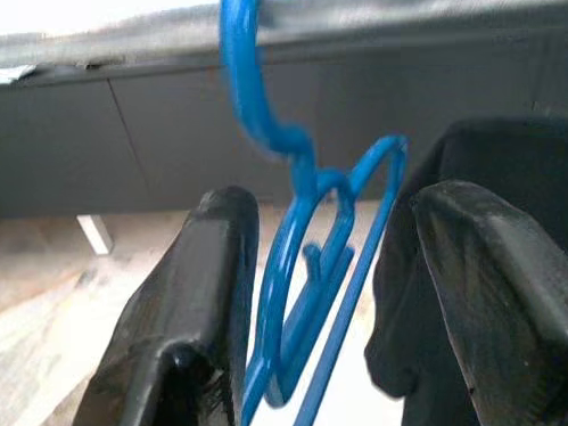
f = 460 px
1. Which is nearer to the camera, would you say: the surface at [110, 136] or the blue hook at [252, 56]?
blue hook at [252, 56]
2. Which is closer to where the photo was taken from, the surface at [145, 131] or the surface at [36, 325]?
surface at [145, 131]
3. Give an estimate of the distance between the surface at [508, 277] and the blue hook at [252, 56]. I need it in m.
0.065
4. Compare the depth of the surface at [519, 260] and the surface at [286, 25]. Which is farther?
surface at [286, 25]
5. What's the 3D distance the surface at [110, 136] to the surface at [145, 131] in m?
0.073
